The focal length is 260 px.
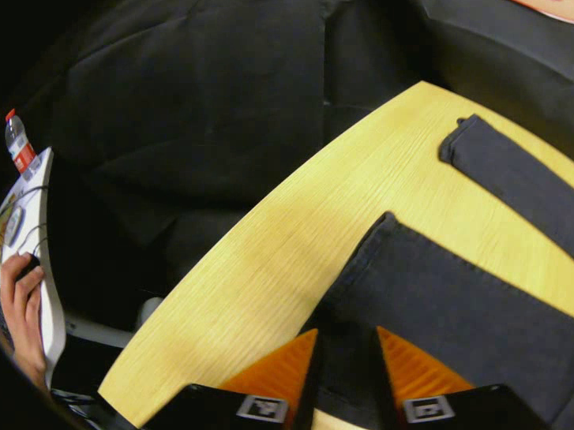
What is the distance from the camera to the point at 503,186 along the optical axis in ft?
0.721

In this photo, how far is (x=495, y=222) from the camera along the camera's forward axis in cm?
19.6

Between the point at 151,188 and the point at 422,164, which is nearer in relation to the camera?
the point at 422,164

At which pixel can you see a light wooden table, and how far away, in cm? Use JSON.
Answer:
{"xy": [293, 243], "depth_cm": 21.1}

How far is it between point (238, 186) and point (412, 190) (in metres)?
0.573

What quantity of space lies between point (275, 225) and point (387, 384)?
0.172 metres

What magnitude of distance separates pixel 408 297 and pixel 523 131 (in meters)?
0.469

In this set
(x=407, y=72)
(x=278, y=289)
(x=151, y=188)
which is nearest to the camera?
(x=278, y=289)

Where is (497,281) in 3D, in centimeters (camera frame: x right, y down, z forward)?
(18.1, 6.5, 15.7)

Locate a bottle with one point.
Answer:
(19, 141)

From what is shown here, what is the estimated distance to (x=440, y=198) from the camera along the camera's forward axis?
22.3 centimetres

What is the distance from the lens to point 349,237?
20.8 cm

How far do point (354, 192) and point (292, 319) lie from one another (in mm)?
146

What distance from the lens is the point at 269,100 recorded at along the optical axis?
0.548m

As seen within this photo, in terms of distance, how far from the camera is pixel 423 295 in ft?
0.537

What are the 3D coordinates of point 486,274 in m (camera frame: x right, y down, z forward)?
(0.170, 0.058, 0.163)

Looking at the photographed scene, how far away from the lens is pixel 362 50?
1.522 feet

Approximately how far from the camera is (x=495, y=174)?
0.760 feet
